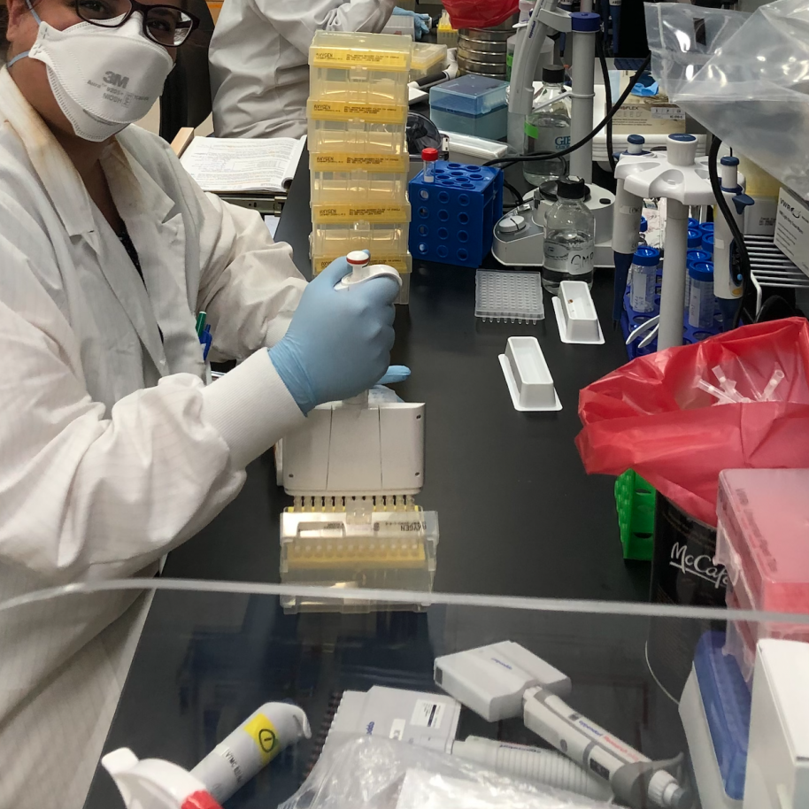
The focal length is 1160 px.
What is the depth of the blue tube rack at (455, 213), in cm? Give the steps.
Edge pixels: (455, 162), (455, 265)
Physical size ≈ 16.4 cm
Size in the image = 265 − 162 = 103 px
Distance from the camera = focal length × physical size / size in the image = 1160 × 16.4 / 103 = 184.7 cm
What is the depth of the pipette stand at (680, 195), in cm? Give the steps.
Edge pixels: (669, 134), (660, 349)
Physical size ≈ 23.2 cm
Size in the image = √((669 − 660)² + (349 − 134)²) = 215 px
Distance from the camera = focal length × physical size / size in the image = 1160 × 23.2 / 215 = 125.2 cm
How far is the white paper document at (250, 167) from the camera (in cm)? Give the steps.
Edge pixels: (180, 160), (299, 158)
Physical size ≈ 23.7 cm
Size in the image = √((299 − 180)² + (160 − 158)²) = 119 px
Distance from the camera = focal length × physical size / size in the image = 1160 × 23.7 / 119 = 231.0 cm
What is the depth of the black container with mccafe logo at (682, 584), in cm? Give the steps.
Edge pixels: (685, 512), (674, 701)
Physical size ≈ 14.9 cm
Size in the image = √((685 − 674)² + (701 − 512)²) = 189 px
Distance from the camera = focal length × physical size / size in the image = 1160 × 14.9 / 189 = 91.4 cm
